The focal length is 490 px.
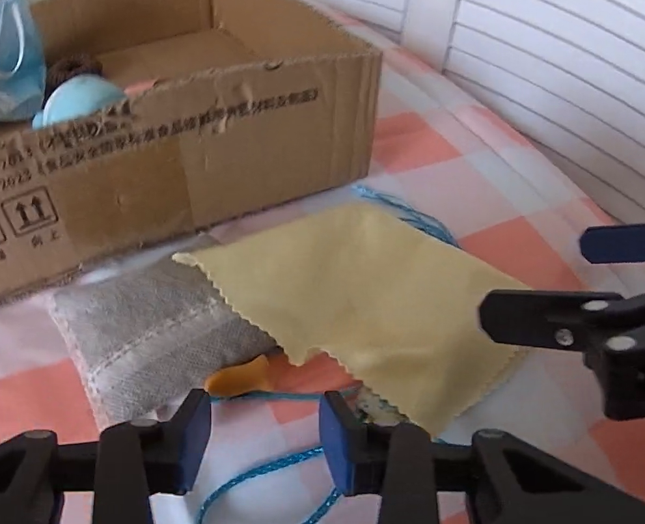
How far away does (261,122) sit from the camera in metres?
0.194

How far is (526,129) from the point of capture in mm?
399

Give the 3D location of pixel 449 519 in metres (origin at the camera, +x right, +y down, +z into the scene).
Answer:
(0.045, 0.085, 0.143)

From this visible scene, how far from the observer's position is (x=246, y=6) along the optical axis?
12.59 inches

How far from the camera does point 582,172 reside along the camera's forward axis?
1.249 feet

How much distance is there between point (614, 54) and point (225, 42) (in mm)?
310

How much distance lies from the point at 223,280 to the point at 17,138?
0.093 meters

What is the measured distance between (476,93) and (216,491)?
1.301 ft

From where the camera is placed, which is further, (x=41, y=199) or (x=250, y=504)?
(x=41, y=199)

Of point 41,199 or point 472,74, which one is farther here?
point 472,74

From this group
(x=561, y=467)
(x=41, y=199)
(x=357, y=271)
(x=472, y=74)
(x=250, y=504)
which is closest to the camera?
(x=561, y=467)

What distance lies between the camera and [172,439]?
0.092 meters

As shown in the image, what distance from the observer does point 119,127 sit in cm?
16.2

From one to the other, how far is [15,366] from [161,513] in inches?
3.51

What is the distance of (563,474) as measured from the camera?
0.235 feet

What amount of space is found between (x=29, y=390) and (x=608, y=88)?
0.427 m

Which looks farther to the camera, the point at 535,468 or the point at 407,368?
the point at 407,368

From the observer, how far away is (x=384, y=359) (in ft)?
0.561

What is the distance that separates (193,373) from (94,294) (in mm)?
55

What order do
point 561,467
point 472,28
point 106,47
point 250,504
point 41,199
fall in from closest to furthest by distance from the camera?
point 561,467 < point 250,504 < point 41,199 < point 106,47 < point 472,28

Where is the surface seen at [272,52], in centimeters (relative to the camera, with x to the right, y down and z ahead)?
(-3.1, -14.3, 30.8)

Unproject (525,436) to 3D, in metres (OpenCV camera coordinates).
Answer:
(0.079, 0.064, 0.165)

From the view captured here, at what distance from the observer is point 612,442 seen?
16.3 cm
